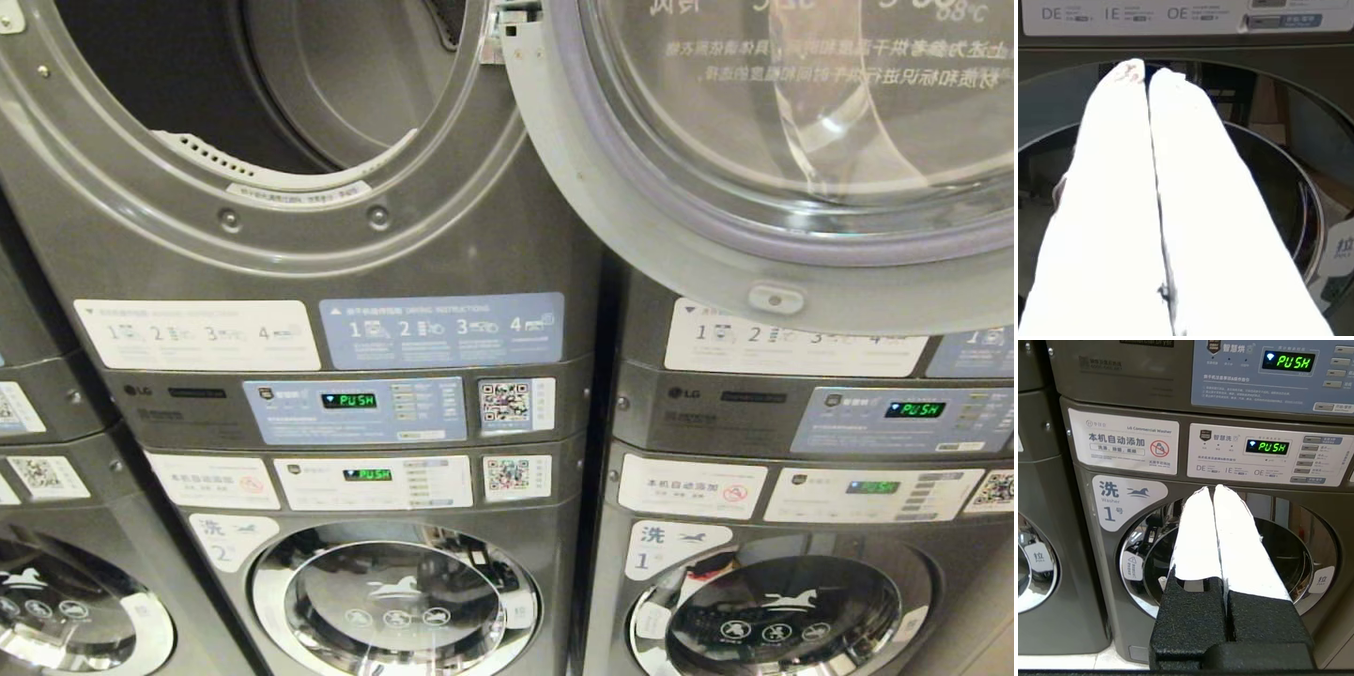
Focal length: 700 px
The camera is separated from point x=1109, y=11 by 0.566 m.
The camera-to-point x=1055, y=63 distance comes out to 0.596 m.
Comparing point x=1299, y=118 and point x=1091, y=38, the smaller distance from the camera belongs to point x=1091, y=38.
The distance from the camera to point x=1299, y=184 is 0.764 m.
